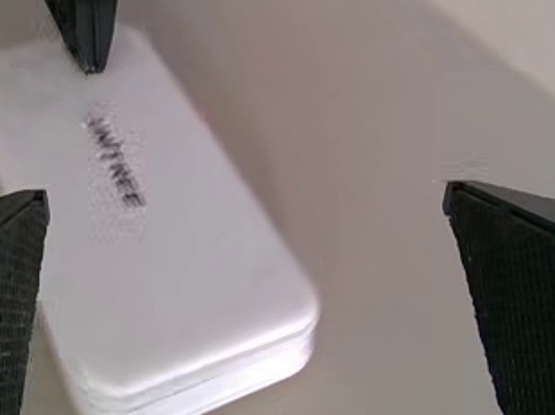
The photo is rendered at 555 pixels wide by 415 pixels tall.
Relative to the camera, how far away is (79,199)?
0.866 ft

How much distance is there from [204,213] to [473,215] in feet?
0.569

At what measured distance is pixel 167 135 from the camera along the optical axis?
289mm

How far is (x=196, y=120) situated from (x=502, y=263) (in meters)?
0.218

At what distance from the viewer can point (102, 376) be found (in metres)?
0.218

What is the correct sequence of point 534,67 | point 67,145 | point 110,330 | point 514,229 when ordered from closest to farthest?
point 514,229 < point 110,330 < point 67,145 < point 534,67

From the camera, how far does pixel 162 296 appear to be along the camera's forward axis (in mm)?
239

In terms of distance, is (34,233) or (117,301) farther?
(117,301)

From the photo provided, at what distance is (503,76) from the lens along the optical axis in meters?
0.383

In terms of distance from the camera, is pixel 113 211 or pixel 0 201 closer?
pixel 0 201

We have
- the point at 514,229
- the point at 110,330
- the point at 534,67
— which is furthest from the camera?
the point at 534,67

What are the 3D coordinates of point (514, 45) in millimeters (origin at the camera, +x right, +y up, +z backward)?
(130, 90, -402)

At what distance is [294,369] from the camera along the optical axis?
25.0 cm

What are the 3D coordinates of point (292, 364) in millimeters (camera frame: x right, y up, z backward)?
(5, -53, -247)

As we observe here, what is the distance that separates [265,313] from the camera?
237 millimetres

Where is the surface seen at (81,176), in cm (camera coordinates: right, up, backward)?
(-7.7, 1.2, -27.1)

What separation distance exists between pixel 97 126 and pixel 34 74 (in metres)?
0.049

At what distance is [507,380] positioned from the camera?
0.089 m

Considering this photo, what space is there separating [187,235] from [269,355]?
5.3 centimetres

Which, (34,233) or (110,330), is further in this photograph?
(110,330)

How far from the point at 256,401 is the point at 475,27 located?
0.266m

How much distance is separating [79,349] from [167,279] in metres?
0.038

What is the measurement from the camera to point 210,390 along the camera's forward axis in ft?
0.765
